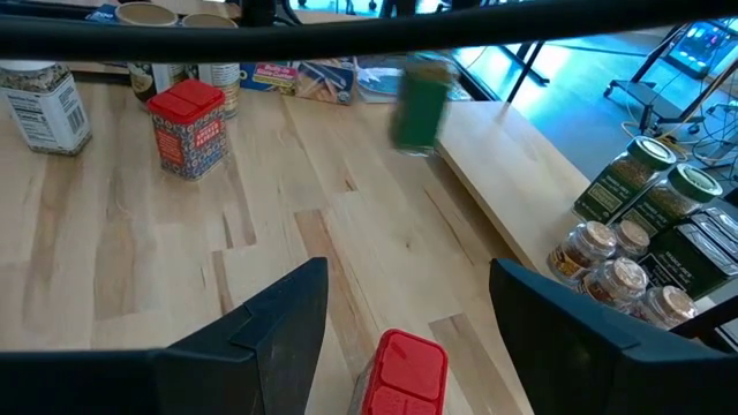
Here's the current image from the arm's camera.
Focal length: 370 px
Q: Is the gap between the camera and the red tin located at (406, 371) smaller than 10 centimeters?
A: No
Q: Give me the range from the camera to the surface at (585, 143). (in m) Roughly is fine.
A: ~2.53 meters
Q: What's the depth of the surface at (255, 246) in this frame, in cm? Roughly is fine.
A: ~37 centimeters
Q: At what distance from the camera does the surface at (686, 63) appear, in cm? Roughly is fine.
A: ~345 centimeters
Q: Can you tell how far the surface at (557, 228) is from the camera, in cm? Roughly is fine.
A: ~43 centimeters
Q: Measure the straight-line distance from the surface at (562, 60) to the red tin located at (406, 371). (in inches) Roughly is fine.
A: ~159 inches
